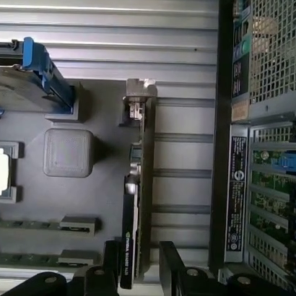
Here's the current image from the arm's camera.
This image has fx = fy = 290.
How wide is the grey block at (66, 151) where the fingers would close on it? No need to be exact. It's about 30mm across.
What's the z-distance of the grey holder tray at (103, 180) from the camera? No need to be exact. Roughly 309mm.
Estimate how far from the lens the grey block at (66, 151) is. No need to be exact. Its depth is about 169mm.
